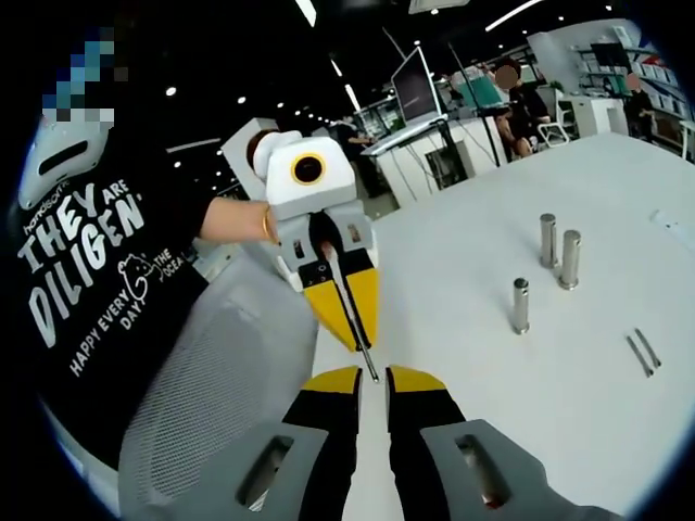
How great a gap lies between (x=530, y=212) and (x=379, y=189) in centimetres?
361.2

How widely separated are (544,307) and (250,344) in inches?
14.66

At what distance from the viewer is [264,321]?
32.6cm

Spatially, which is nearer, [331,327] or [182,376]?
[331,327]

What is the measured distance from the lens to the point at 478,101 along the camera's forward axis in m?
1.258

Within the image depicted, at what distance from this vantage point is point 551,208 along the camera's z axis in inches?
11.27

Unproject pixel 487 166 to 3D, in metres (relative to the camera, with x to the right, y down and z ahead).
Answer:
(1.152, -0.906, 1.759)

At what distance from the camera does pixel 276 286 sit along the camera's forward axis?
0.366 meters

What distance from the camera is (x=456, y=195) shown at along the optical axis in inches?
19.52

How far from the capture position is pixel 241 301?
31.2 cm

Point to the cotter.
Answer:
(369, 367)

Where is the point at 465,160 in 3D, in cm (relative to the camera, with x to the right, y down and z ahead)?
(96.5, -97.9, 183.8)

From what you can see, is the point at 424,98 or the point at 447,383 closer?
the point at 447,383

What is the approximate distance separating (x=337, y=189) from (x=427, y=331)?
0.179 meters

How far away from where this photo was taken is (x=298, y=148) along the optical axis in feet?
0.505

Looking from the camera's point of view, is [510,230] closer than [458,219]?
Yes

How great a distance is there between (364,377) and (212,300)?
23.0cm

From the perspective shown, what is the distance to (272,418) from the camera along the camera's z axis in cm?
24.3
